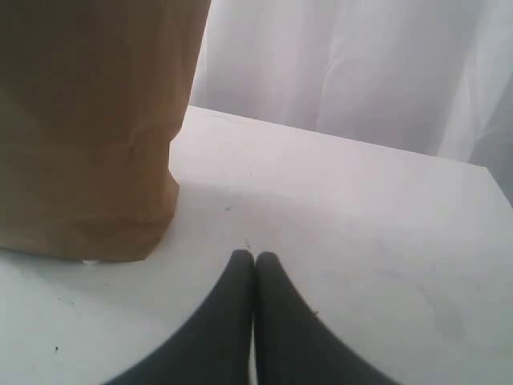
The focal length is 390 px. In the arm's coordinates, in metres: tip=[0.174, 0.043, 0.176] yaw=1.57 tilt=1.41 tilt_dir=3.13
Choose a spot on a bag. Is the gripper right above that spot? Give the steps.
Bag: pixel (89, 128)
Going straight down, the gripper lands: below the image
Offset right in the image ≈ -0.115 m
Offset up in the image ≈ 0.180 m
Image right, in the arm's axes = (cos(yaw), sin(yaw)) = (cos(1.57), sin(1.57)) = (0.001, 1.000)
Image up, in the arm's axes = (-sin(yaw), cos(yaw)) = (-1.000, 0.001)
Move = offset right * image right + offset up * image up = -0.115 * (0.001, 1.000) + 0.180 * (-1.000, 0.001) = (-0.180, -0.115) m
Target = tip + move = (0.174, 0.043) + (-0.180, -0.115) = (-0.006, -0.072) m
Distance to move = sqrt((-0.180)^2 + (-0.115)^2) = 0.214 m
Lined up (within 0.02 m)? 0.214 >= 0.02, so no
